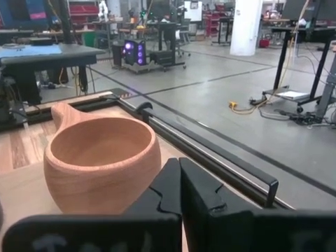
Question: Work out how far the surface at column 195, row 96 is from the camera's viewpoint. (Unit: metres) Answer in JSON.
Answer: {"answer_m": 3.222}

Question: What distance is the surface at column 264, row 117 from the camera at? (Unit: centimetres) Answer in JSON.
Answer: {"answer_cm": 266.9}

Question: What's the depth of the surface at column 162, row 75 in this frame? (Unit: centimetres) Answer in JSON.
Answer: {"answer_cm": 414.1}

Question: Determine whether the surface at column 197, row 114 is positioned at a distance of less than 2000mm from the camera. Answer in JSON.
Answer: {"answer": false}

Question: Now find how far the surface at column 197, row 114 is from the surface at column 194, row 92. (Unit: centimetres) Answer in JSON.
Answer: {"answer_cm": 80.9}

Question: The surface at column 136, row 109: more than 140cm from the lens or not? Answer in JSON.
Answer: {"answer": false}

